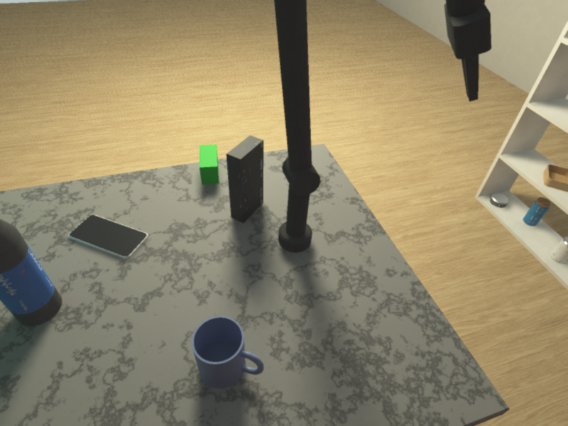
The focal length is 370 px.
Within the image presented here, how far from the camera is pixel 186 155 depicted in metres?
2.179

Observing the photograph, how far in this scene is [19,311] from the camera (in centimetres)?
63.4

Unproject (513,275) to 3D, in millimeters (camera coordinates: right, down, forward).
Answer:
(1011, 276, 1643)

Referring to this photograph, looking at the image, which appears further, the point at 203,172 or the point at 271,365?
the point at 203,172

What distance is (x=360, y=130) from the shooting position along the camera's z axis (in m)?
2.464

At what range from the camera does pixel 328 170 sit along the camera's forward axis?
1.041 metres

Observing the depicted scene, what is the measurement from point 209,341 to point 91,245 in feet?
1.189

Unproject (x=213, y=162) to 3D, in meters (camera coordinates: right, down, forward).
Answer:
(-0.180, -0.127, 0.949)

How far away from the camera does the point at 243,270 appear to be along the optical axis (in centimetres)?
77.9

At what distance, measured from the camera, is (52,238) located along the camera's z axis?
81.8 centimetres

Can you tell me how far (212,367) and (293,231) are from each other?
1.084 feet

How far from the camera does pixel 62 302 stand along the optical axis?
70.6 cm

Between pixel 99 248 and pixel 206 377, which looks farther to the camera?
pixel 99 248

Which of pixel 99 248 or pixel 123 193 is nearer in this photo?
pixel 99 248

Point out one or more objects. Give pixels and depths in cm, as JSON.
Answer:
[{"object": "phone", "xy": [108, 236], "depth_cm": 81.8}, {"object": "mug", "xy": [220, 347], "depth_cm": 65.1}, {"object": "box", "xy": [209, 164], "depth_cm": 94.4}]

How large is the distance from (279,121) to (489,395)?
212.9 centimetres

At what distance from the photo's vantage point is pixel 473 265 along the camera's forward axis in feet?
5.500

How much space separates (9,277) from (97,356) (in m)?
0.189
